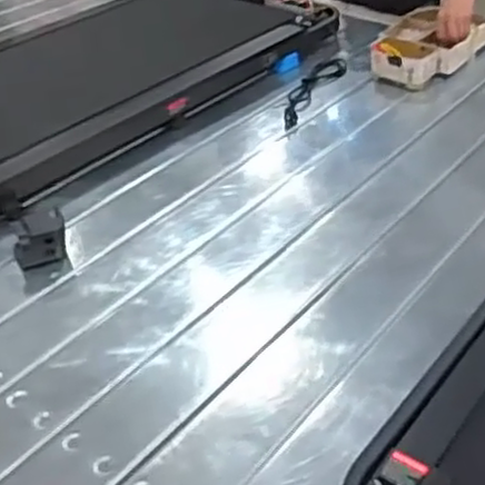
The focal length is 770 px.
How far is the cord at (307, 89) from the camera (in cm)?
160.6
